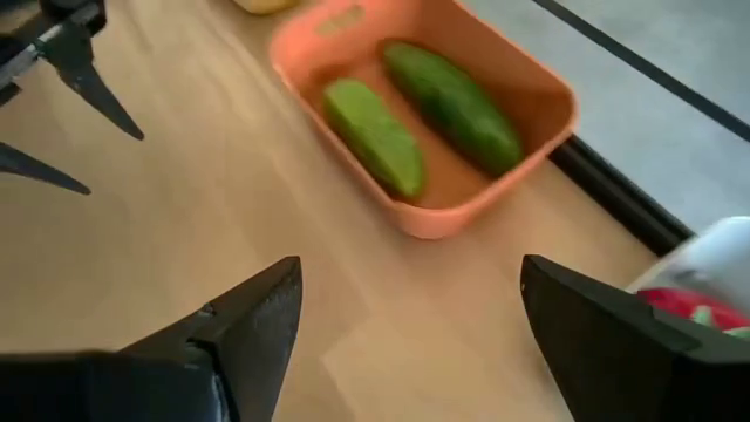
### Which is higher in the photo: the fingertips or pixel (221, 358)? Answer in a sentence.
In the photo, the fingertips appear higher than pixel (221, 358).

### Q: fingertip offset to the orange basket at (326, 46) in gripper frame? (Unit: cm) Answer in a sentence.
You'd move 5.3cm left, 7.4cm up and 25.9cm forward.

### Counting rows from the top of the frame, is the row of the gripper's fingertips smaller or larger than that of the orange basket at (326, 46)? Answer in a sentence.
The row number is larger for the gripper's fingertips.

